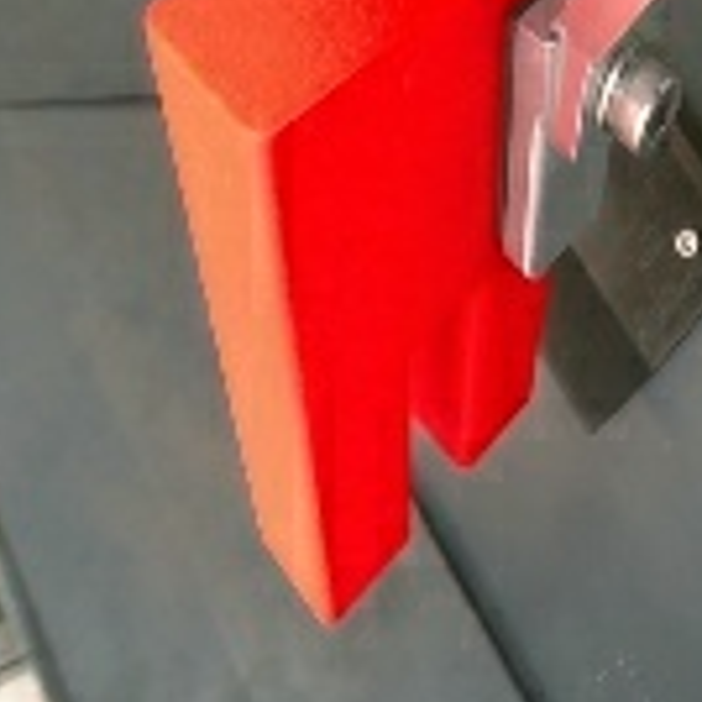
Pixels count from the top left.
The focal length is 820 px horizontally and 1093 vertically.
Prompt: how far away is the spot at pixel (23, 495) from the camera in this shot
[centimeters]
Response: 49.4 centimeters

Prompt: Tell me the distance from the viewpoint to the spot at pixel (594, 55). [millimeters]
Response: 101 millimeters

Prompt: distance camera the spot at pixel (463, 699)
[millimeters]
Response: 448 millimeters

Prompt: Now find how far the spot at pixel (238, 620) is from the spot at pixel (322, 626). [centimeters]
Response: 4.6 centimeters

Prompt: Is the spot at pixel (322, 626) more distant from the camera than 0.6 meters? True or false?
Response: false

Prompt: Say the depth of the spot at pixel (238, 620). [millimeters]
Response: 467 millimeters

